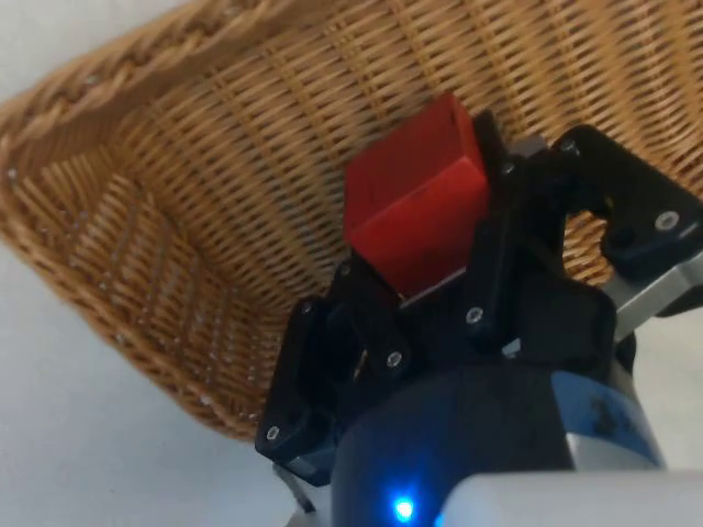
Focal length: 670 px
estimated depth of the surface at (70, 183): 0.253 m.
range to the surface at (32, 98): 0.207 m.
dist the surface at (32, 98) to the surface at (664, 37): 0.238 m.
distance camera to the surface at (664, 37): 0.274 m.
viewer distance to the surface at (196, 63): 0.229 m.
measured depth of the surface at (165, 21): 0.199 m.
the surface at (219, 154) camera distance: 0.283 m.
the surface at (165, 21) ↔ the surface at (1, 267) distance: 0.179 m.
